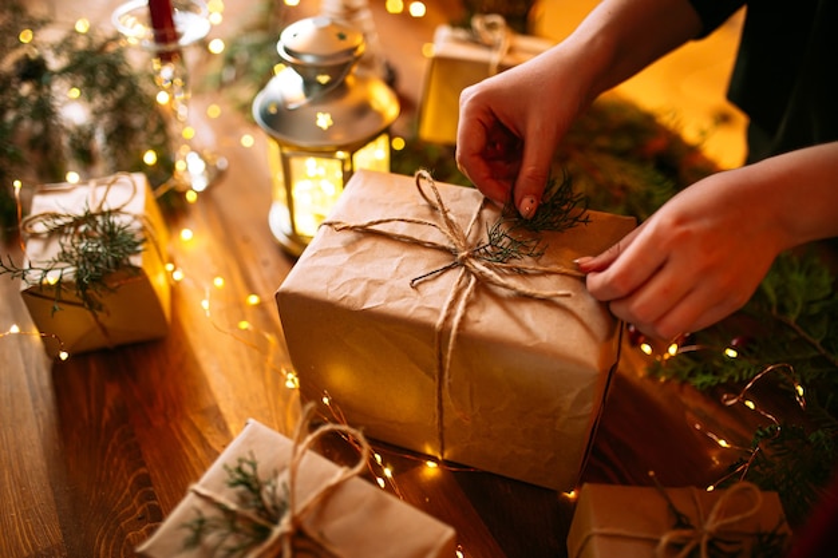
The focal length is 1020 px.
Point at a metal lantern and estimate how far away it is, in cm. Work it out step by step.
Pixel: (320, 123)
Edges: (299, 254), (336, 22)
Apparent size = √((336 − 299)² + (254 − 22)²) = 235 px
Actual size ≈ 19.5 cm
Distance = focal length × actual size ÷ apparent size = 1020 × 19.5 ÷ 235 = 84.6 cm
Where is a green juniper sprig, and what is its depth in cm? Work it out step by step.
Pixel: (528, 230)
Edges: (481, 257), (582, 194)
Apparent size = √((582 − 481)² + (257 − 194)²) = 119 px
Actual size ≈ 8.7 cm
Distance = focal length × actual size ÷ apparent size = 1020 × 8.7 ÷ 119 = 74.6 cm
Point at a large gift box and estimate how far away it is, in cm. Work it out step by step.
Pixel: (451, 335)
Edges: (301, 257), (599, 410)
Apparent size = √((599 − 301)² + (410 − 257)²) = 335 px
Actual size ≈ 23.0 cm
Distance = focal length × actual size ÷ apparent size = 1020 × 23.0 ÷ 335 = 70.0 cm
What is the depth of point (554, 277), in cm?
70.4
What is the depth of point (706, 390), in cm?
81.5
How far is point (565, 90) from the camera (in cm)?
77.3
